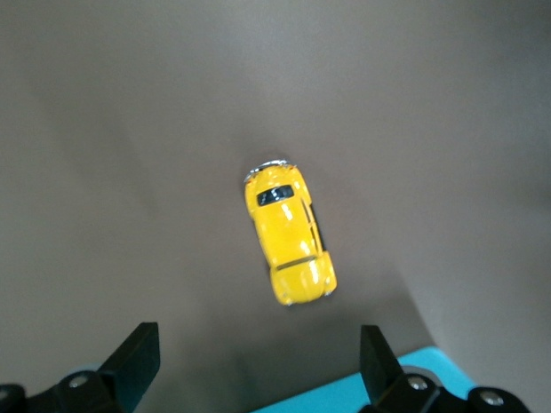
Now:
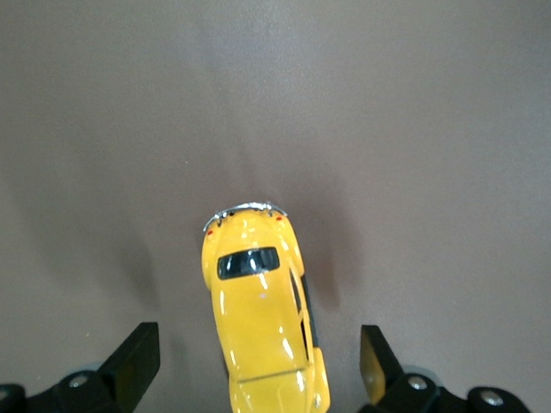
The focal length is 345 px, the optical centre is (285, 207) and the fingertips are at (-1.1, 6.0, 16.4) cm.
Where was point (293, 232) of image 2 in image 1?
[302, 176]
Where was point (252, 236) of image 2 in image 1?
[275, 180]
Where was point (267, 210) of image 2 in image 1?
[283, 164]
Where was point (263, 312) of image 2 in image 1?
[286, 224]
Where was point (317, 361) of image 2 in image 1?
[325, 257]
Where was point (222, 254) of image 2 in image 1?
[258, 192]
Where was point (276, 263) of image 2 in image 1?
[291, 193]
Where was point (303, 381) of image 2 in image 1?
[317, 267]
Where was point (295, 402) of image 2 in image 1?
[313, 281]
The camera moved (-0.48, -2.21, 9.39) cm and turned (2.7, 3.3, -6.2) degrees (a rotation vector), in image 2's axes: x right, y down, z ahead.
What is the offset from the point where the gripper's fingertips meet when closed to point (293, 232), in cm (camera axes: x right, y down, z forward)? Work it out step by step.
Same point in image 1: (302, 176)
Lens distortion: small
With the camera's turn undone = (302, 176) rotated by (-2.7, -3.3, 6.2) degrees = (284, 193)
Parallax in y = 193 - 232 = -39 px
Pixels from centre = 193 - 207 = -14 px
Depth = (focal length * move down - pixels from centre * move ahead) / parallax = (345 * (-2.21) - (-14) * 9.39) / (-39) = (-762.45 - (-131.46)) / (-39) = -630.99 / (-39) = 16.2 cm
Right of the camera = (x - centre x) * depth / focal length = (293 - 285) * 16.2 / 345 = 0.4 cm
Down from the camera = (y - centre y) * depth / focal length = (232 - 207) * 16.2 / 345 = 1.2 cm
From the fingertips = (right, down, depth) - fingertips = (0.4, 1.2, 16.2) - (-1.1, 6.0, 16.4) = (1.5, -4.8, -0.2) cm
Between the fingers? no
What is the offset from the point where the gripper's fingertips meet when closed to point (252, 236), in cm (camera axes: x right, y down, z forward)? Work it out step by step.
Same point in image 1: (275, 180)
Lens distortion: small
With the camera's turn undone = (275, 180) rotated by (-2.7, -3.3, 6.2) degrees = (257, 194)
Parallax in y = 194 - 236 = -42 px
Pixels from centre = 194 - 207 = -13 px
Depth = (focal length * move down - pixels from centre * move ahead) / parallax = (345 * (-2.21) - (-13) * 9.39) / (-42) = (-762.45 - (-122.07)) / (-42) = -640.38 / (-42) = 15.2 cm
Right of the camera = (x - centre x) * depth / focal length = (252 - 285) * 15.2 / 345 = -1.5 cm
Down from the camera = (y - centre y) * depth / focal length = (236 - 207) * 15.2 / 345 = 1.3 cm
From the fingertips = (right, down, depth) - fingertips = (-1.5, 1.3, 15.2) - (-1.1, 6.0, 16.4) = (-0.4, -4.7, -1.2) cm
Between the fingers? no
